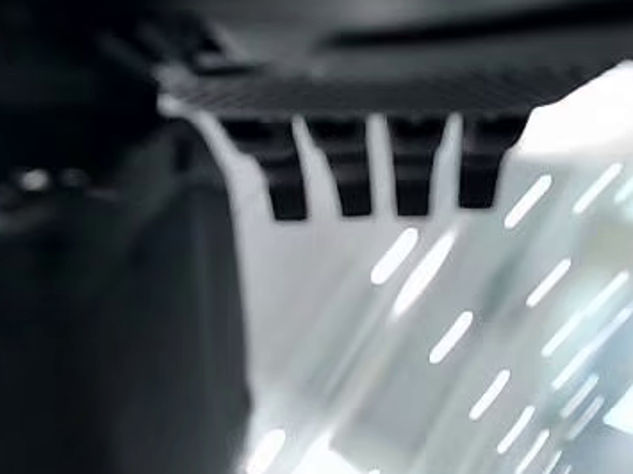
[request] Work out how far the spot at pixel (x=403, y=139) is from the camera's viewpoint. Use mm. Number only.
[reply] 121
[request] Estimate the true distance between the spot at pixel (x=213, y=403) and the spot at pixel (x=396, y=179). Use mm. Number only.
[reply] 66
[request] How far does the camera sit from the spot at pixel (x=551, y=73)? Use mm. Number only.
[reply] 68
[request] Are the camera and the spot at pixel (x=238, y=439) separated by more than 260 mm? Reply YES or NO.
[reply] NO
